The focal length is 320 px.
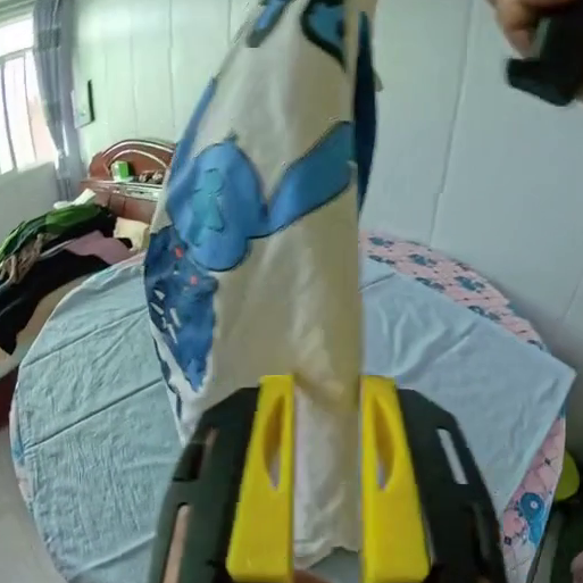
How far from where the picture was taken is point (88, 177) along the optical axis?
3126mm

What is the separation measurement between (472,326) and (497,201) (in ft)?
2.014

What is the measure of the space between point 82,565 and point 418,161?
5.050 feet

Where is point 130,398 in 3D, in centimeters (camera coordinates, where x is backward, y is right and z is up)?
(-56.6, -32.2, -18.9)

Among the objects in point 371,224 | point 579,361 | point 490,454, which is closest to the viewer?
point 490,454

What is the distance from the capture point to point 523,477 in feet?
1.251

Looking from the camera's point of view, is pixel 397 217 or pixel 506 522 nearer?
pixel 506 522

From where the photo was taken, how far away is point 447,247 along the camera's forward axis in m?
1.260

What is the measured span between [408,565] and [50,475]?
0.623 metres

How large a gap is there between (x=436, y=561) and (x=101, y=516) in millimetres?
517

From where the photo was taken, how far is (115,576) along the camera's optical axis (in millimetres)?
276

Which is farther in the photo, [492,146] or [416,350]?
[492,146]

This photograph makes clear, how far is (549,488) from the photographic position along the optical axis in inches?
14.01

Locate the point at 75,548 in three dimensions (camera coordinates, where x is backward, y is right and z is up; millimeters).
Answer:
(-305, -334, -335)

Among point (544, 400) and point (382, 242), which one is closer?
point (544, 400)

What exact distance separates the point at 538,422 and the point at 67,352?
108.3 centimetres

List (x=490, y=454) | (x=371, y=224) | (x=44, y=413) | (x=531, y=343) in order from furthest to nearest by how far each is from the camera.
(x=371, y=224)
(x=531, y=343)
(x=44, y=413)
(x=490, y=454)

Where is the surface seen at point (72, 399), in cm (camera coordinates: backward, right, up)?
(-56.4, -46.5, -19.0)

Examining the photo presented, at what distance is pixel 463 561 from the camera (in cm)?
4.5

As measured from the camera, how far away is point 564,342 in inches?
39.12

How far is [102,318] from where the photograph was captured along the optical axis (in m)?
0.814

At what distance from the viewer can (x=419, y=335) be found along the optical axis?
729 millimetres

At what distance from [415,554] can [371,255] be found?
1155 millimetres
